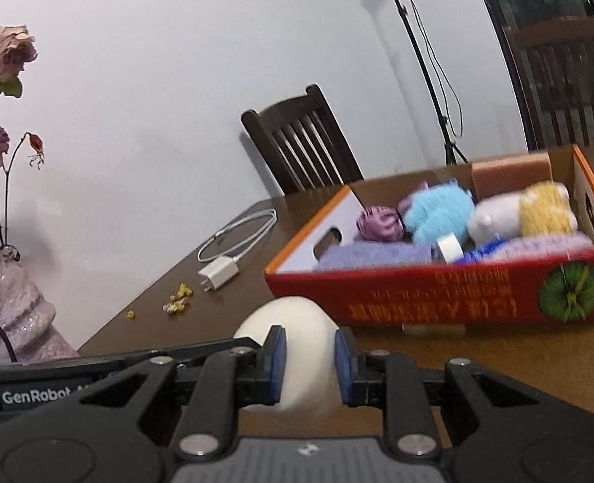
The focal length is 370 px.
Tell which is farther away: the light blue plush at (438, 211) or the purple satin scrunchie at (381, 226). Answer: That would be the purple satin scrunchie.
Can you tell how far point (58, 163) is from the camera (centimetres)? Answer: About 60.8 centimetres from the camera.
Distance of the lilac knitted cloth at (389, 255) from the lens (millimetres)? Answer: Maybe 375 millimetres.
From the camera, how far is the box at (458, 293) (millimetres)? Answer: Roughly 264 millimetres from the viewpoint.
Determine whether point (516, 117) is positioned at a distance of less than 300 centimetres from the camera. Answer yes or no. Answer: Yes
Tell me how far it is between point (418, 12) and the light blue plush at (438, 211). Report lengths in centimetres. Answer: Roughly 164.3 centimetres.
